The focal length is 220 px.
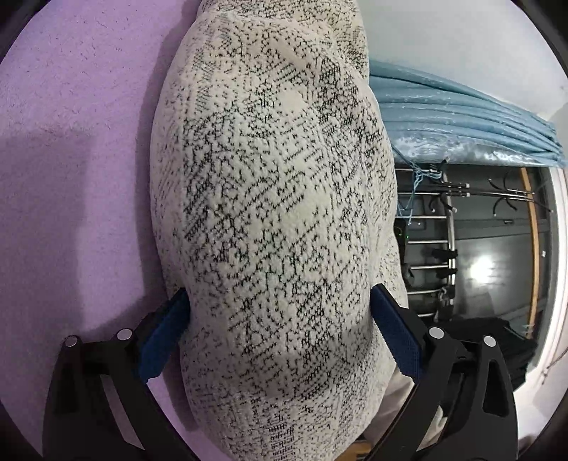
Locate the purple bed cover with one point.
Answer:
(70, 148)

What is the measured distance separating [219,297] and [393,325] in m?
0.07

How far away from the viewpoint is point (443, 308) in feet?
3.11

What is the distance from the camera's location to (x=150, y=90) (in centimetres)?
9.9

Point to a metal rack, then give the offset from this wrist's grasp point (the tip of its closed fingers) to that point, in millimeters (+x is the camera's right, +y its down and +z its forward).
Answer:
[451, 232], offset (928, -39, 807)

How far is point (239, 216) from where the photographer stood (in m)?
0.08

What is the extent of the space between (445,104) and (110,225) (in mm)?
1408

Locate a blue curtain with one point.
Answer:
(462,120)

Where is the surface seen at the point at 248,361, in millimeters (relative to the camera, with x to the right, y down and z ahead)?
(-15, 56, 82)

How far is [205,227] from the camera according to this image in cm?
7.9

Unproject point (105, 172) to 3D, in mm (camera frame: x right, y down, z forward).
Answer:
(-92, -31, 83)

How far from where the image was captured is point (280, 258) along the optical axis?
8.3 centimetres

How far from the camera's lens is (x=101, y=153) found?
80 millimetres

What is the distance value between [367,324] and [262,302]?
60 mm

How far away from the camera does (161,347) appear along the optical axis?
0.239 feet

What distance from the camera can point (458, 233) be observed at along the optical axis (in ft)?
3.25

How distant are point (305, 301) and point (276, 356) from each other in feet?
0.09
